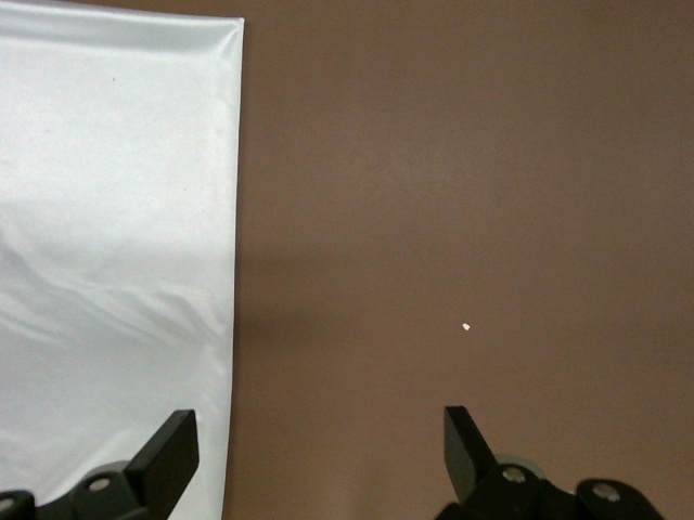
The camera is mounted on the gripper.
How much distance lies between the point at (78, 75) and the point at (232, 133), point to point? Give it in cm.
18.9 centimetres
How long would a straight line from the point at (377, 64) to the point at (178, 330) be? Give it in cm.
41.4 centimetres
What's the distance to the point at (178, 330) from the camera position? Give it in cm.
53.2 centimetres
Give me the depth of the point at (356, 379). Give it in cm.
55.6 centimetres
Give the depth of the point at (232, 133) relative to the camera. Give it in cm.
50.5 centimetres
is the point at (471, 378) further away than 140 centimetres from cam
(Y/N)
N
